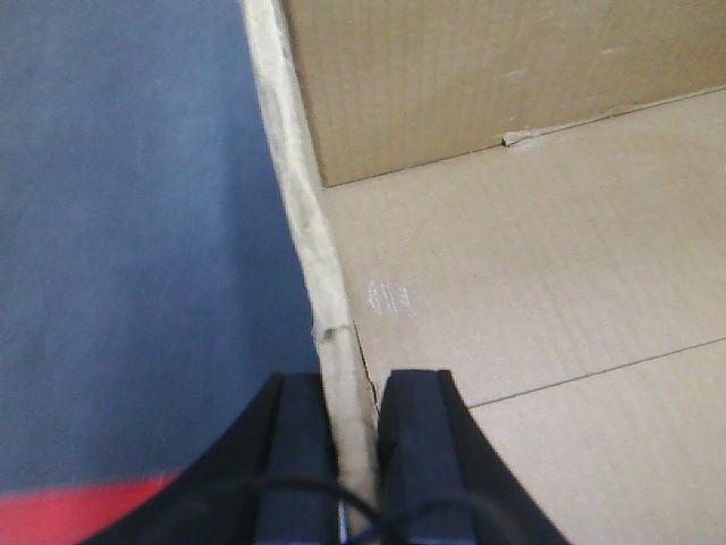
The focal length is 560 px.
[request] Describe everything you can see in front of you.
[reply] The inside of an open brown cardboard box fills the right side of the view, and it looks empty where it can be seen. My dark gripper fingers are at the bottom, on either side of the box's upright wall. To the left is a blue surface, with a patch of red in the lower corner.
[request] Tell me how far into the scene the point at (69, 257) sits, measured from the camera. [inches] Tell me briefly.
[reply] 18.5 in, roughly.
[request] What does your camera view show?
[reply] It shows my dark gripper straddling the wall of an open cardboard box, beside a blue surface.
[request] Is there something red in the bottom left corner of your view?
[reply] Yes, a red patch.
